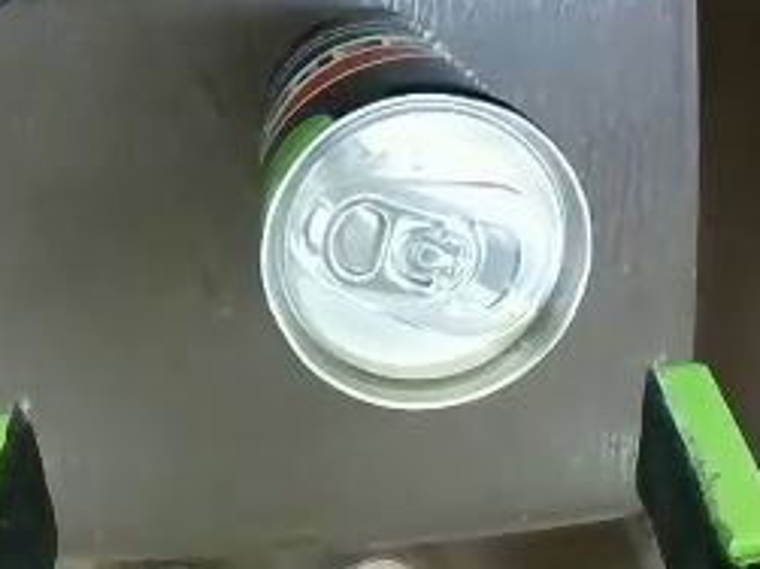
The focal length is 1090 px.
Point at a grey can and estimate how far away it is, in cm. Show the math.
Position in the image: (428, 234)
Edge pixels: (264, 211), (585, 211)
Span in pixels = 585 − 264 = 321 px
True span ≈ 5.0 cm
Depth = focal length × true span / span in pixels = 1090 × 5.0 / 321 = 17.0 cm
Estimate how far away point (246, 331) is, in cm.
29.7
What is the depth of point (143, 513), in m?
0.310
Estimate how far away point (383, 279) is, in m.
0.167
